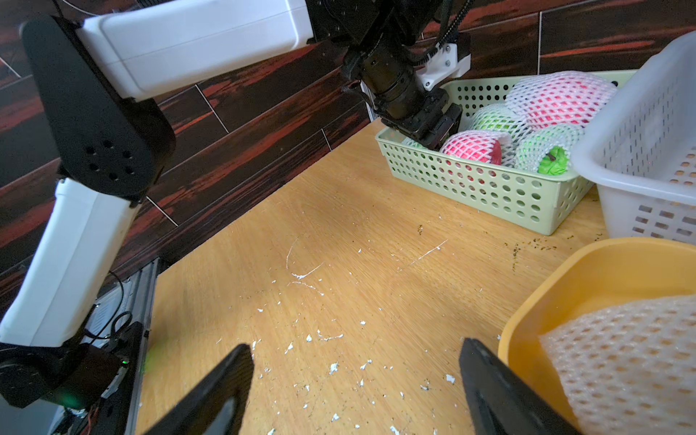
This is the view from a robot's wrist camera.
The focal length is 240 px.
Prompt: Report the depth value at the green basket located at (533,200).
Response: Roughly 25.8 cm from the viewpoint.

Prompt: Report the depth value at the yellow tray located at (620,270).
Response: Roughly 18.7 cm from the viewpoint.

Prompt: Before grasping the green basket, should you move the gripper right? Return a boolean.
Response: true

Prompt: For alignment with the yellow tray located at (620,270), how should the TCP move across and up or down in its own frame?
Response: Move 20.5 cm right and 3.2 cm down.

